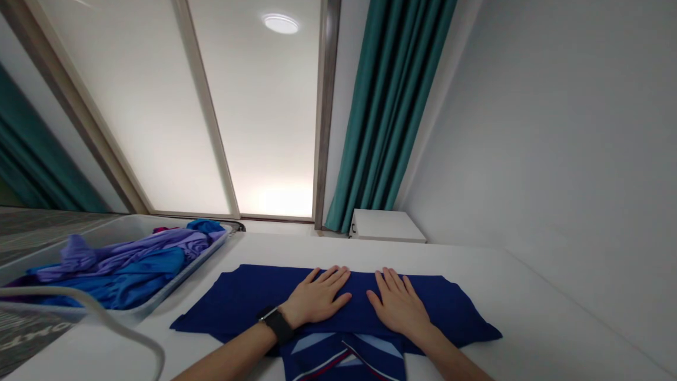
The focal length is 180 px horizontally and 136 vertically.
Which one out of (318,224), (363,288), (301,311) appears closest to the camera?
(301,311)

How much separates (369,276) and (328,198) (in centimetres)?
114.3

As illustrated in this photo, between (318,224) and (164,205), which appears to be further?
(164,205)

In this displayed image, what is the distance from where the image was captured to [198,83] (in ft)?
4.136

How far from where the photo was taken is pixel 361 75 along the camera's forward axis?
103.4 cm

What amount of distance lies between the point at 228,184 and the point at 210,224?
4.680 ft

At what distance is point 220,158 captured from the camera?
163.3 centimetres

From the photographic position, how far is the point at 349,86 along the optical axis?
1.102m

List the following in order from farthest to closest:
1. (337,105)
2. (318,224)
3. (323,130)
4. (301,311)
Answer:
(318,224) → (323,130) → (337,105) → (301,311)

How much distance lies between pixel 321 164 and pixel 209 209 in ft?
4.923

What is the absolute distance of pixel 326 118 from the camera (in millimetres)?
1273

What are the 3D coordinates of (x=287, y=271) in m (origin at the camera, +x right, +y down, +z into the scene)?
(-0.123, 0.260, 0.436)

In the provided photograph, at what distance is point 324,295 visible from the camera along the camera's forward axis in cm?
36.1

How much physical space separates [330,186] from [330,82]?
876 mm

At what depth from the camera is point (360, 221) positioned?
1.282m

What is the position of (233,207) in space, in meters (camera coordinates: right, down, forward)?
(-1.101, 0.237, 1.959)

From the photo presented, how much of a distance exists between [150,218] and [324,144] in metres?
1.081

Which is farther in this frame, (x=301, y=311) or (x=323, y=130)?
(x=323, y=130)

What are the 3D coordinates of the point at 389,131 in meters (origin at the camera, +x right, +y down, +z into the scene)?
(0.318, -0.482, 1.168)

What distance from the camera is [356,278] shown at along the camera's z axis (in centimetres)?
43.7

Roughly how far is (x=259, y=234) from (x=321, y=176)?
29.01 inches

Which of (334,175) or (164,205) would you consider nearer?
(334,175)

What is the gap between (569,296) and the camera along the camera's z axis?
44.1cm
